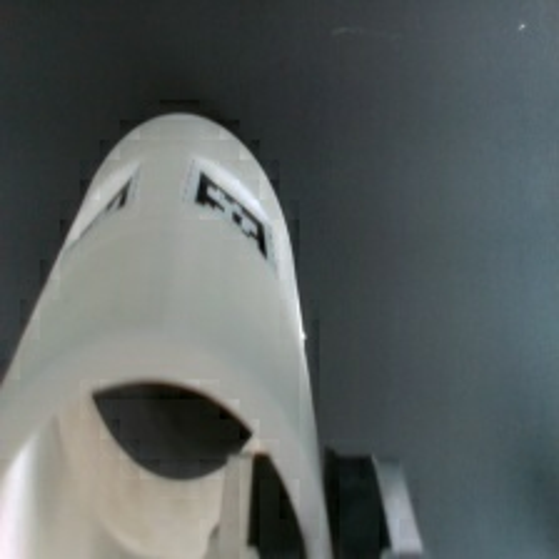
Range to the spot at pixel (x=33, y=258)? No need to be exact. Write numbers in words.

Six inches.

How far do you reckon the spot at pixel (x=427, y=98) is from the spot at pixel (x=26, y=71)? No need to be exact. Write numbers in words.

Six inches.

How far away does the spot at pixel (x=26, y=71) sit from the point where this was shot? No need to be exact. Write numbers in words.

Six inches.

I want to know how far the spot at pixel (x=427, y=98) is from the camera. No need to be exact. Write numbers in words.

Six inches.

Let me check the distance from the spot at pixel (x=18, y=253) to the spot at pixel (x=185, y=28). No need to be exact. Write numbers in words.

Three inches.

